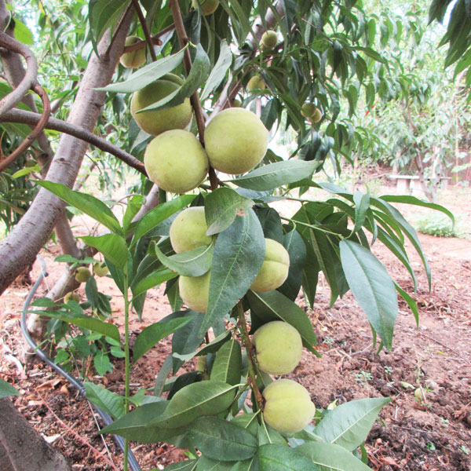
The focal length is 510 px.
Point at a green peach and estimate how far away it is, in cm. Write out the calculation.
Location: (235, 140)
Edge pixels: (227, 173), (244, 108)
Span in the image = sqrt((244 - 227)**2 + (173 - 108)**2) = 67 px
Physical span ~ 6.6 cm
Depth = focal length * physical span / span in the image = 510 * 6.6 / 67 = 50.2 cm
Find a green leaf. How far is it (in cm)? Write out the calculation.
Location: (234, 265)
Edge pixels: (202, 333), (253, 210)
Span in the image = sqrt((253 - 202)**2 + (333 - 210)**2) = 133 px
Physical span ~ 12.5 cm
Depth = focal length * physical span / span in the image = 510 * 12.5 / 133 = 47.9 cm
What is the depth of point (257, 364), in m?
0.573
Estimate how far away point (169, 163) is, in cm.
48.4
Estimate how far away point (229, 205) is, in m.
0.481
